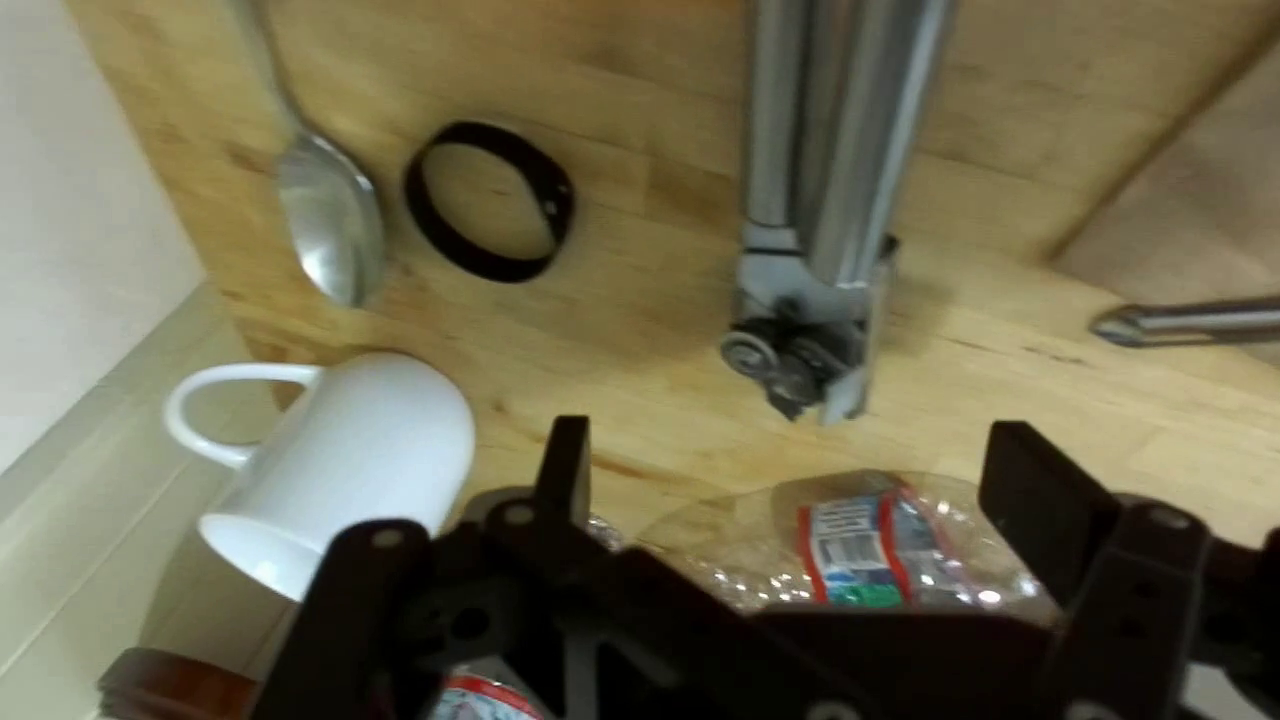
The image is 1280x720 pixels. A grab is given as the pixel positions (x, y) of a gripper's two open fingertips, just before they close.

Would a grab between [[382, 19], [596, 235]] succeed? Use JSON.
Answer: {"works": false, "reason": "slips"}

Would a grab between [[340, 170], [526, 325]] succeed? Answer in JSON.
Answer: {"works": false, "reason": "misses"}

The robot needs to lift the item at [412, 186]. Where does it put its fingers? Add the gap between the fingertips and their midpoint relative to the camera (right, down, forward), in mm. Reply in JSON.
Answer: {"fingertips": [[389, 125], [582, 273]], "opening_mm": 78, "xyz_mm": [-52, -53, 245]}

